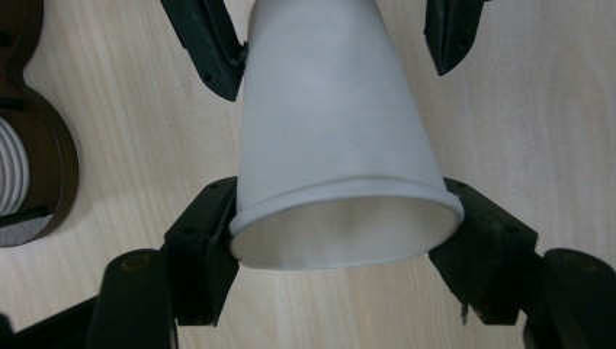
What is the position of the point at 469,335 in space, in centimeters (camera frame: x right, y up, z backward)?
(9.3, -9.1, -17.9)

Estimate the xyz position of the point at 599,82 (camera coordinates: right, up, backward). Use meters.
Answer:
(0.142, 0.045, -0.153)

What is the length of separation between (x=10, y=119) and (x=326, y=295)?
0.704 ft

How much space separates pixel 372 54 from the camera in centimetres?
7.2

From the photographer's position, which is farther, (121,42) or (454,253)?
(121,42)

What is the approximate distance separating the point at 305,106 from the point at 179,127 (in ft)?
0.476

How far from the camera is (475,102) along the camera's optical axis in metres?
0.162

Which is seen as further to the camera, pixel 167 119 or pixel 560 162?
pixel 167 119

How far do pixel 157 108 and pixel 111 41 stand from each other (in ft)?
0.156

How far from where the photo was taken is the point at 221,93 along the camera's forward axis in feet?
0.361

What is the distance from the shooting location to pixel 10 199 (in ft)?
0.600

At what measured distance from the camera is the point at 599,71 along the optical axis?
15.2 centimetres

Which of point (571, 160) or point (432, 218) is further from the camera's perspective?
point (571, 160)

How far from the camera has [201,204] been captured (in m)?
0.078

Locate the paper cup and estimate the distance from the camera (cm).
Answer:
(330, 122), 5.9 cm

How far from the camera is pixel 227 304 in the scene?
197 mm

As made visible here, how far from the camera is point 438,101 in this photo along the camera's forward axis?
164mm

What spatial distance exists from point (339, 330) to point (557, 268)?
153mm
